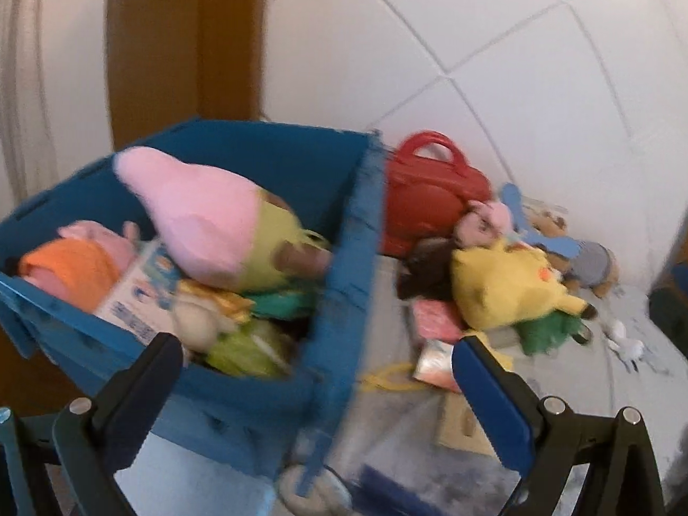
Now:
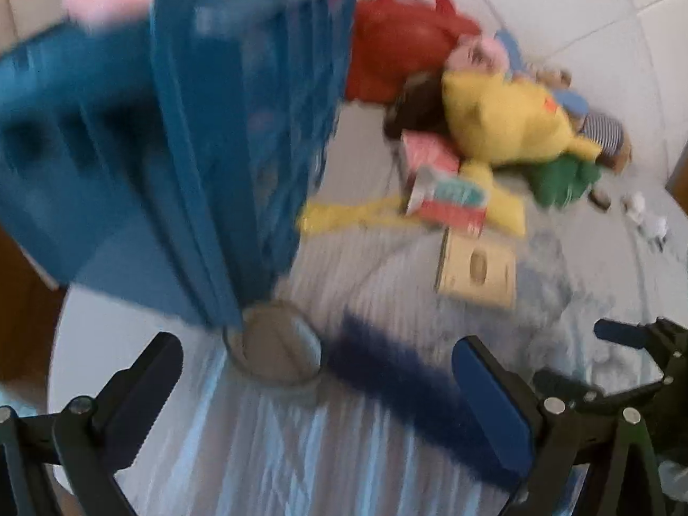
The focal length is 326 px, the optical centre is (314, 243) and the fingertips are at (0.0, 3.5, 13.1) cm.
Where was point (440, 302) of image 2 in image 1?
[437, 451]
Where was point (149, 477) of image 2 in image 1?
out of view
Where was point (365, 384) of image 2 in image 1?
[379, 515]
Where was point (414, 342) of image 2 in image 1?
[416, 484]
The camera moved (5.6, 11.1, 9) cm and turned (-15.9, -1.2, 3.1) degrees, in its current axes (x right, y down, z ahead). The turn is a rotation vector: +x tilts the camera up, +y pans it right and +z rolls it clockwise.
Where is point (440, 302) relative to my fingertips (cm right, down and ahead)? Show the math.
Match in image 1: (437, 451)
Lens distortion: too large to triangulate
Estimated depth ≈ 34.6 cm
Right of the camera ≈ 14.4 cm
Down from the camera ≈ 6.7 cm
Offset = (right, down, depth) − fingertips = (14.4, 6.7, 34.6) − (0.0, 3.5, 13.1) = (14.4, 3.2, 21.5) cm
Is that point where the fingertips would close? no
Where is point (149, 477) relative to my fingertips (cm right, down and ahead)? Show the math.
Match in image 1: out of view, so can't triangulate
Estimated depth ≈ 20.9 cm
Right of the camera ≈ -14.9 cm
Down from the camera ≈ 21.2 cm
Offset = (right, down, depth) − fingertips = (-14.9, 21.2, 20.9) − (0.0, 3.5, 13.1) = (-14.9, 17.7, 7.8) cm
Is that point where the fingertips would close? no
